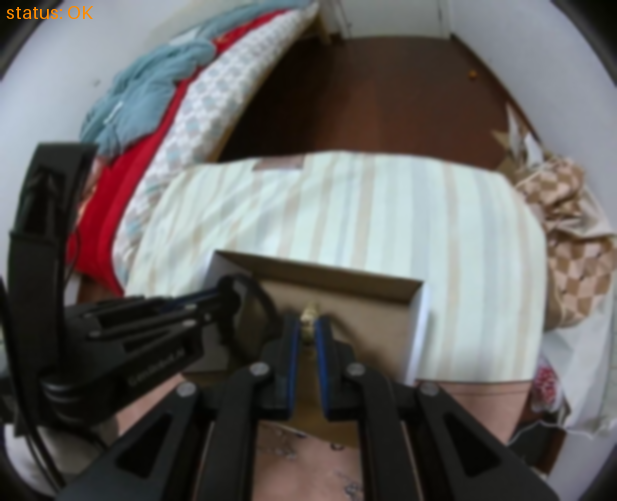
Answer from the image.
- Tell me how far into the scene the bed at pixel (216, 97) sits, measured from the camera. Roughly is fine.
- 47 centimetres
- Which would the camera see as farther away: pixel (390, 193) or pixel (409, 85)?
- pixel (409, 85)
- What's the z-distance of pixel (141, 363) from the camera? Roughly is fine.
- 7 centimetres
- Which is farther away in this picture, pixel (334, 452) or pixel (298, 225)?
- pixel (298, 225)
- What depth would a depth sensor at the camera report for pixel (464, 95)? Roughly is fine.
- 77 centimetres
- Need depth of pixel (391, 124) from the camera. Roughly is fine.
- 84 centimetres
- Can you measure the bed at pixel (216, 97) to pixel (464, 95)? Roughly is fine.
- 115 centimetres
